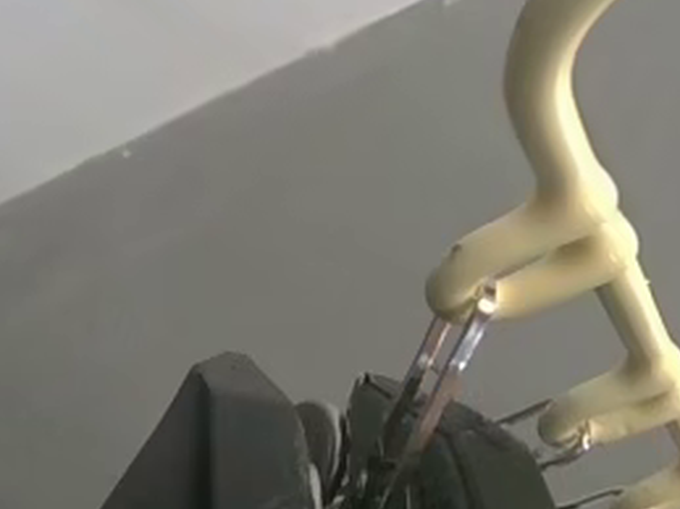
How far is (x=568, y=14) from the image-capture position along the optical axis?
8.0 cm

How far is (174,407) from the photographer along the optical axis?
7.7 cm

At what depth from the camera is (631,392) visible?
110 mm

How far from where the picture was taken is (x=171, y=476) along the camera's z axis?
0.071 metres

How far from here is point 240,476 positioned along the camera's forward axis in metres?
0.068

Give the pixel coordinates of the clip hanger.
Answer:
(626, 287)
